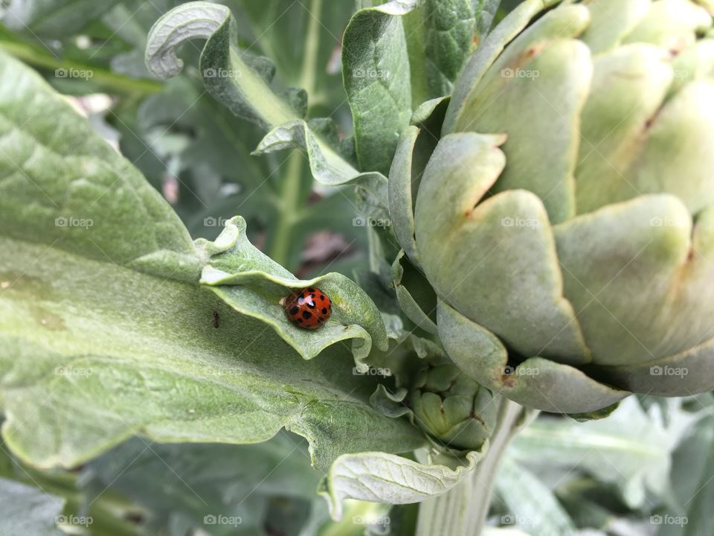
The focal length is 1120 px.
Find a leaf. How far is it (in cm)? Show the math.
Position in the image: (276, 284)
Edge pixels: (197, 242), (386, 346)
Size in pixels = sqrt((386 - 197)^2 + (346 - 242)^2) = 216 px
True size ≈ 3.3 cm
Depth = focal length * true size / size in pixels = 1120 * 3.3 / 216 = 17.1 cm
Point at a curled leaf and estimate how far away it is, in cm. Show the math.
Position in the image: (390, 479)
Edge pixels: (320, 487), (473, 468)
Size in pixels = sqrt((473 - 320)^2 + (487 - 468)^2) = 154 px
True size ≈ 2.3 cm
Depth = focal length * true size / size in pixels = 1120 * 2.3 / 154 = 16.7 cm
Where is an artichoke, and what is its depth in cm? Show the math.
Position in the image: (452, 406)
Edge pixels: (417, 373), (486, 438)
Size in pixels = sqrt((486 - 417)^2 + (438 - 373)^2) = 95 px
True size ≈ 1.6 cm
Depth = focal length * true size / size in pixels = 1120 * 1.6 / 95 = 18.9 cm
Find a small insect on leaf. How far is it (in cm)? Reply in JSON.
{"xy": [308, 308], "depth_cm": 16.8}
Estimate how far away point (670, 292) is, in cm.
15.4
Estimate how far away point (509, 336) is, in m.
0.163
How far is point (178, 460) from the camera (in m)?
0.274
